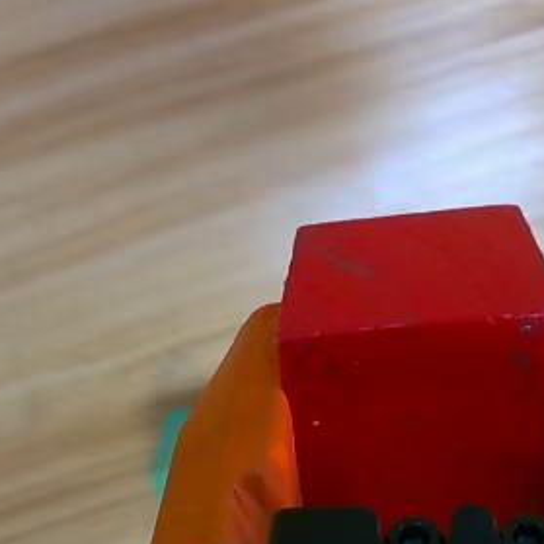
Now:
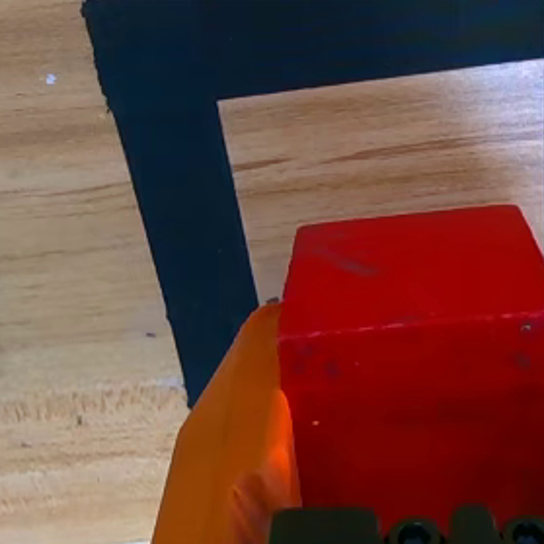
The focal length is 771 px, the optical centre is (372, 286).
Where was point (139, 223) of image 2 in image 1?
hidden
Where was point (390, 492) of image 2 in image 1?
moved
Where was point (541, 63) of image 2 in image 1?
out of view
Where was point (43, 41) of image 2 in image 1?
hidden
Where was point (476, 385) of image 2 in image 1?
moved
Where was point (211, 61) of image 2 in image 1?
hidden
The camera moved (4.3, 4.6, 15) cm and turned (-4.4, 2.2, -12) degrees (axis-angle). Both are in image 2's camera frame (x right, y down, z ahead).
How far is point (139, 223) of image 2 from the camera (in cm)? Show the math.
Same point in image 1: hidden, so can't triangulate
Depth by eye: about 15.5 cm
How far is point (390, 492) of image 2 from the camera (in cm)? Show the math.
Same point in image 1: it moved, so can't triangulate
Depth by eye: about 12.1 cm
